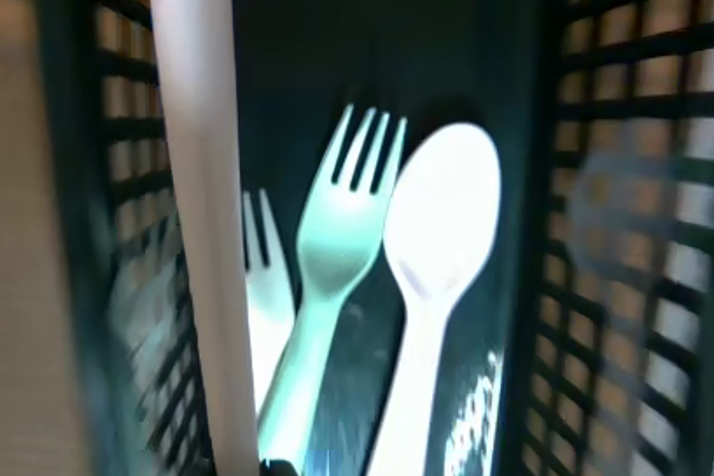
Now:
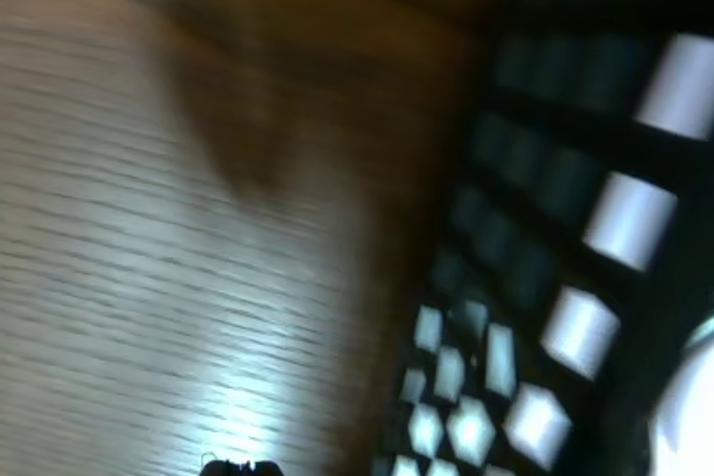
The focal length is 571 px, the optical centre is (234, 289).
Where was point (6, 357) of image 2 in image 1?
out of view
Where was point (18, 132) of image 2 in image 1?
out of view
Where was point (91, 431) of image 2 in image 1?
out of view
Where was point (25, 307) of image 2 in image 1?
out of view
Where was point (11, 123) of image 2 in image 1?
out of view
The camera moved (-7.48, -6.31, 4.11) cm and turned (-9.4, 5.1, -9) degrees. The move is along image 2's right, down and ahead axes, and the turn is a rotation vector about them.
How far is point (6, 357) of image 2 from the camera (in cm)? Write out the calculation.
Match in image 1: out of view, so can't triangulate
Depth by eye ≈ 14.6 cm
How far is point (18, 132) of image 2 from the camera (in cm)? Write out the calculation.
Match in image 1: out of view, so can't triangulate
Depth by eye ≈ 12.1 cm
